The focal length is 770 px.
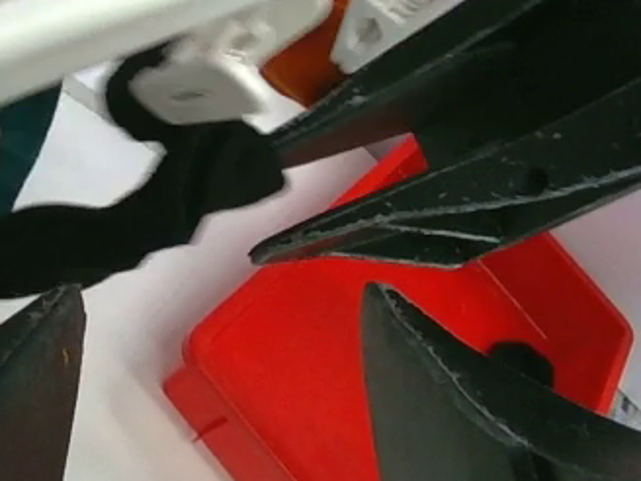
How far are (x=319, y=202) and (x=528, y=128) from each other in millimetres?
491

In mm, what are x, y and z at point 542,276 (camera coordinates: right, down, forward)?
(218, 35, 800)

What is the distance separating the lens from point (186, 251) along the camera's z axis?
0.594 meters

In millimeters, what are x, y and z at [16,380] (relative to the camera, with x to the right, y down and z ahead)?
(-42, 19, 101)

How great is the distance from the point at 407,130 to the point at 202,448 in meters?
0.341

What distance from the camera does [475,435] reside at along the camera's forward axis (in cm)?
8.2

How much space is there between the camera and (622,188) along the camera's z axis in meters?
0.210

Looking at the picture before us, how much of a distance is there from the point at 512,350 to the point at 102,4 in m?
0.705

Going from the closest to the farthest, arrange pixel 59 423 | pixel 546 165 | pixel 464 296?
pixel 59 423, pixel 546 165, pixel 464 296

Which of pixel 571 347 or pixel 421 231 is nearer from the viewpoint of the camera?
pixel 421 231

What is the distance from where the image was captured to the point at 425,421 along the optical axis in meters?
0.103

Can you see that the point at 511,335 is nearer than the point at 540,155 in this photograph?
No

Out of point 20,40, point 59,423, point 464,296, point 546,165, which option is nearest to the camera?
point 20,40

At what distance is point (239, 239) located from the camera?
634 millimetres

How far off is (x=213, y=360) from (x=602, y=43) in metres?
0.408

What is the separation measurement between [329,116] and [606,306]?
0.639 meters

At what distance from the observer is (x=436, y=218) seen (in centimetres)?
22.9

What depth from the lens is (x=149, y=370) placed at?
0.525 m

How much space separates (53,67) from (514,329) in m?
0.746

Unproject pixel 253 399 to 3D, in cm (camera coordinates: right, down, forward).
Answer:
(-5.1, 11.7, 56.7)

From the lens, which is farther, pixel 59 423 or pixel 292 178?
pixel 292 178

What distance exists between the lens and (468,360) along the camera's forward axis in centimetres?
10.7

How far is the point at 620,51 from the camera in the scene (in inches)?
8.07
